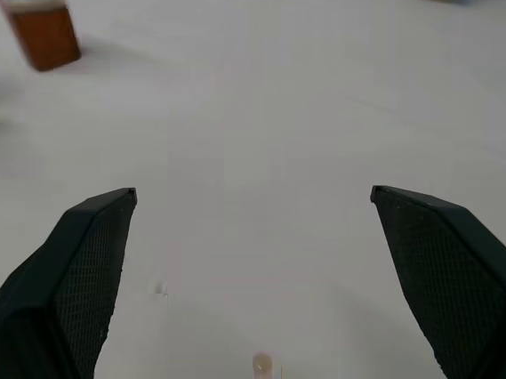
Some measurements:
The drink at (43, 27) is approximately 0.055 m in width.
